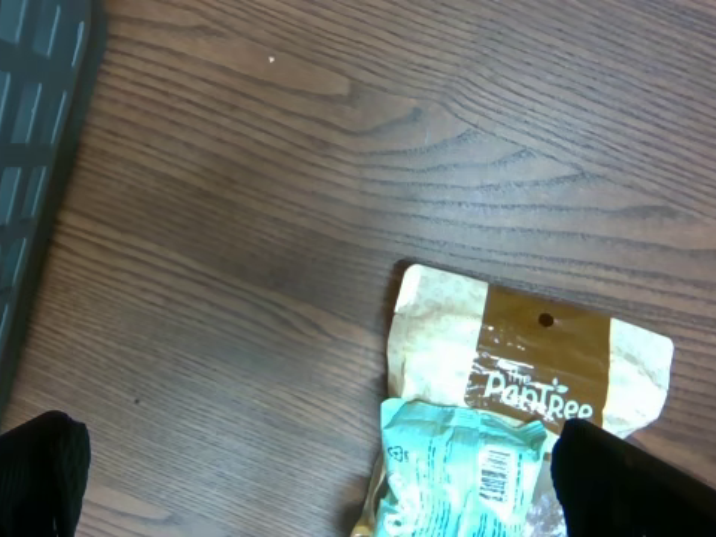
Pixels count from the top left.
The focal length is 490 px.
Is the teal packet located left of the jaws in this frame?
=> No.
Gripper should avoid the teal packet. Up or down in the image?
=> up
